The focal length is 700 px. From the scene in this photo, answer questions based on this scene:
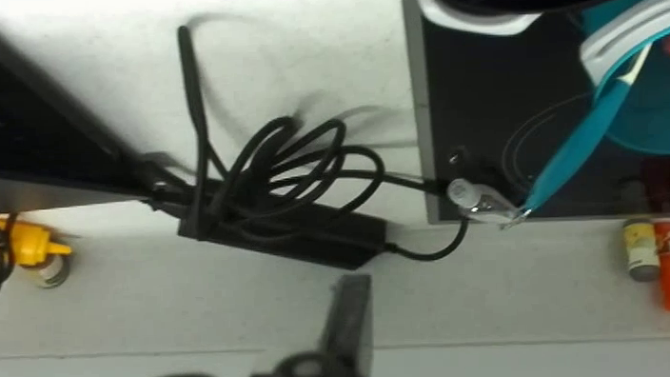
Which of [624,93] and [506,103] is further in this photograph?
[506,103]

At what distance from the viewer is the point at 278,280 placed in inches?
27.27

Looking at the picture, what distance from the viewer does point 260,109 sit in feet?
1.612

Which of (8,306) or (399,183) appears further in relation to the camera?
(8,306)

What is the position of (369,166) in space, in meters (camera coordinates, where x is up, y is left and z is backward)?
(0.017, -0.028, -0.543)

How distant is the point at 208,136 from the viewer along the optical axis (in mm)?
529

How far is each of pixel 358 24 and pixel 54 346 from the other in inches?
19.05

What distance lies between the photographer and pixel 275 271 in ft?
2.282

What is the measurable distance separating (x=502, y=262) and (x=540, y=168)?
14.6 centimetres

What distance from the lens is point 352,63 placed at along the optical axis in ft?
1.439

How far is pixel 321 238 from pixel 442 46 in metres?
0.253

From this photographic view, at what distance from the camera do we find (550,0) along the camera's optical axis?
26.1 cm

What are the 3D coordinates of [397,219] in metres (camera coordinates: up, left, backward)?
(-0.028, -0.058, -0.636)

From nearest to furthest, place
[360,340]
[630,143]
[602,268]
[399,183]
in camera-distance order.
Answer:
1. [360,340]
2. [630,143]
3. [399,183]
4. [602,268]

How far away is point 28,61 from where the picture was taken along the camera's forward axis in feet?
1.507

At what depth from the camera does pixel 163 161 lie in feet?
1.848

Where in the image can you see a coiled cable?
(315, 158)

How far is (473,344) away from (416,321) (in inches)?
2.27
